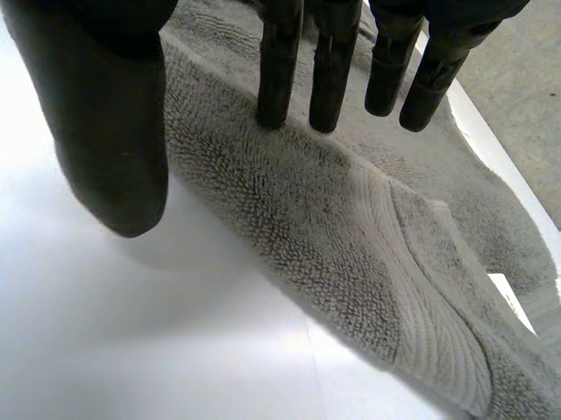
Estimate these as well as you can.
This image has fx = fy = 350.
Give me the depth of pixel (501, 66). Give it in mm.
636 millimetres
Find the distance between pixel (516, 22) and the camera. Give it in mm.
628 millimetres
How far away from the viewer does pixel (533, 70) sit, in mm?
590 millimetres
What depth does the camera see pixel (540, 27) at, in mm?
594 millimetres
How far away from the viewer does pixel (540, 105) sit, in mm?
572 millimetres
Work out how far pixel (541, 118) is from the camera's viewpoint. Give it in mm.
569 millimetres
